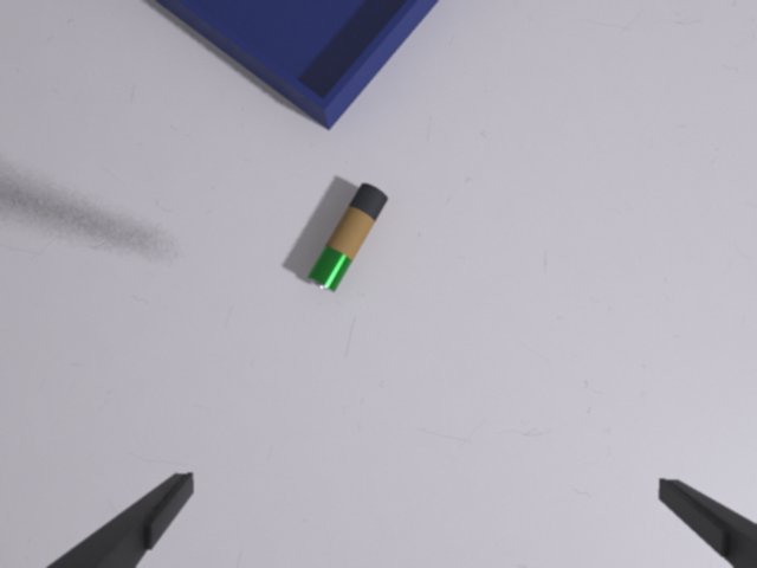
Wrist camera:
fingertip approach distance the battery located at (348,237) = 13 centimeters
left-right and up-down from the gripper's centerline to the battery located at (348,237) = left by 2 centimeters, up by 5 centimeters
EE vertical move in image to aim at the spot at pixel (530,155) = up
